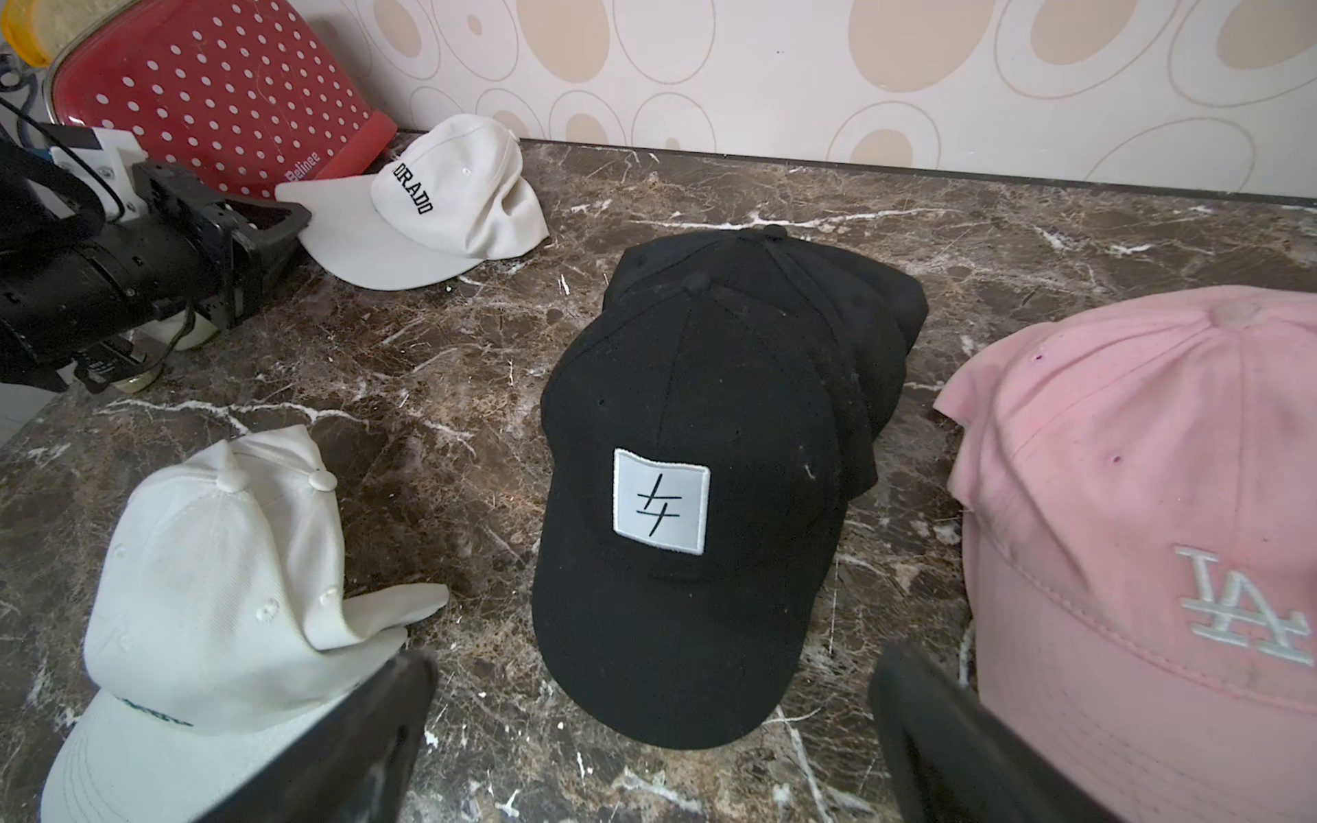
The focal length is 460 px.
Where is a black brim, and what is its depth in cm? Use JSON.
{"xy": [653, 712], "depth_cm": 23.6}
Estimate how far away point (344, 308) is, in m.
0.458
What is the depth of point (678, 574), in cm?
24.5
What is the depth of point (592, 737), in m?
0.251
